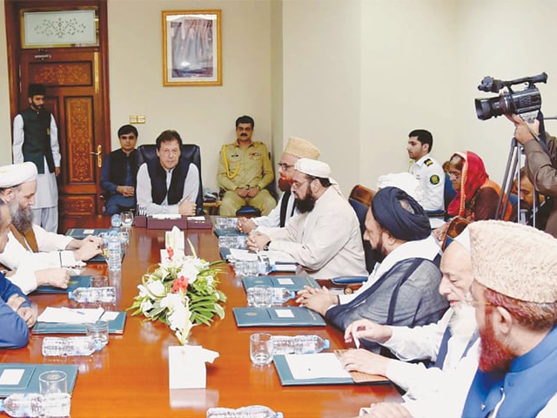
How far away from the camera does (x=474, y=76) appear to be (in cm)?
569

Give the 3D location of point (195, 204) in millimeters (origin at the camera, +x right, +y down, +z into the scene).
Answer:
(-676, -39, 5170)

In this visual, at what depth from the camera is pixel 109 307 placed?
97.7 inches

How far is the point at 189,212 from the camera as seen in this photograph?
193 inches

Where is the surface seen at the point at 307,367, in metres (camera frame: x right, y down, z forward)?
(0.09, 0.47, 1.88)

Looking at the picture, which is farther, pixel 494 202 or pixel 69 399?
pixel 494 202

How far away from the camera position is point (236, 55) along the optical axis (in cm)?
768

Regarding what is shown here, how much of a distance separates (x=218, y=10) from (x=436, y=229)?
4.16 metres

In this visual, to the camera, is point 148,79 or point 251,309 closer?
point 251,309

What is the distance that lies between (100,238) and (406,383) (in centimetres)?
222

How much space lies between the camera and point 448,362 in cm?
191

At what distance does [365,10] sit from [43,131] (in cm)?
369

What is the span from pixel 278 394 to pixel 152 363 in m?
0.43

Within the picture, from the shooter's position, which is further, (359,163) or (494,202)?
(359,163)

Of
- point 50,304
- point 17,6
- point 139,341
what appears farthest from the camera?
point 17,6

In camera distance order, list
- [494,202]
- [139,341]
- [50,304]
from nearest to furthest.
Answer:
1. [139,341]
2. [50,304]
3. [494,202]

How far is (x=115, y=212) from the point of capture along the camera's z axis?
635cm

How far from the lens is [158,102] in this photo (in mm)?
7678

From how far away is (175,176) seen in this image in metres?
5.48

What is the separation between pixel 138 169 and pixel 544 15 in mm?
3393

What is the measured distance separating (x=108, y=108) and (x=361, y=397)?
656cm

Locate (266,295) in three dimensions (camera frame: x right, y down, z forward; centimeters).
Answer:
(-5, 35, 257)

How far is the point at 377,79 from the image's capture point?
5.97 metres
